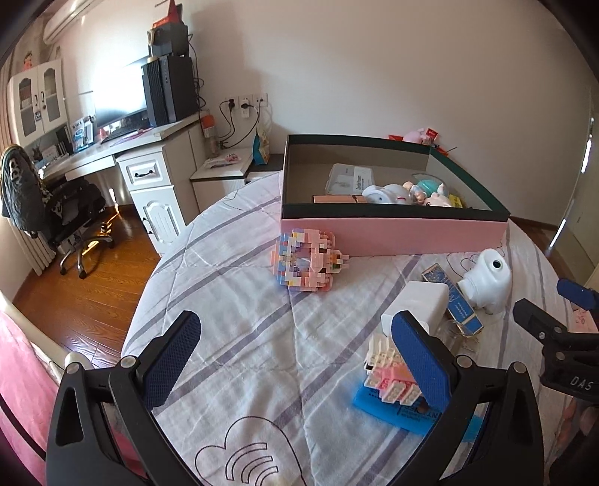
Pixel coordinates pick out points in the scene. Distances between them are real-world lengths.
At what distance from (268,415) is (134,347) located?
12.1 cm

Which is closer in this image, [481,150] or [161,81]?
[161,81]

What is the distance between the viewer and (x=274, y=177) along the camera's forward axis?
0.353 m

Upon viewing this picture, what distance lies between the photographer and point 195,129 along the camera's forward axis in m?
1.041

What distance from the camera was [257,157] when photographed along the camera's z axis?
117.1cm

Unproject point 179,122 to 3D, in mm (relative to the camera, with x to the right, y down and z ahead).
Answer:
(-548, -595, 894)

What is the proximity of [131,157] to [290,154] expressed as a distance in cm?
88.2

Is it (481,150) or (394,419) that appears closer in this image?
(394,419)

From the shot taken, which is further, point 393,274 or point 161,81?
point 161,81

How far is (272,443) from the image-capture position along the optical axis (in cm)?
9.8

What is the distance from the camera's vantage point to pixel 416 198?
0.744ft

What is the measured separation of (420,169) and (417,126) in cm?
108.9

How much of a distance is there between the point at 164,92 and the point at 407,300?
48.50 inches

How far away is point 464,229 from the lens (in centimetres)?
19.9

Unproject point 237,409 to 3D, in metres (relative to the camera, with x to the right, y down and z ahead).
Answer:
(-0.035, 0.102, 0.114)

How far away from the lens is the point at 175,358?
7.7cm

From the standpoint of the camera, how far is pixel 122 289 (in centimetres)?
105.1

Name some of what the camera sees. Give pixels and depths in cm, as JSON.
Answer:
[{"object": "pink box", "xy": [393, 236], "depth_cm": 20.6}, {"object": "blue printed carton", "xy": [462, 303], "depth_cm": 15.6}, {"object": "flat blue card", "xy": [378, 406], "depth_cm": 10.7}, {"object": "larger pastel brick model", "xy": [307, 262], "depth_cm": 18.2}, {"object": "bed", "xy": [243, 307], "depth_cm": 17.6}, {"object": "white power adapter", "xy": [423, 299], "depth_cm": 15.0}]
